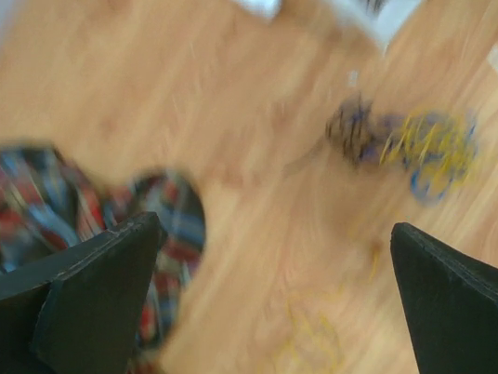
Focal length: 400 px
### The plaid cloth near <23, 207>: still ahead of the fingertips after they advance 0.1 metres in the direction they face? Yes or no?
Yes

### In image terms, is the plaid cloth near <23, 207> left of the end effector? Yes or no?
Yes

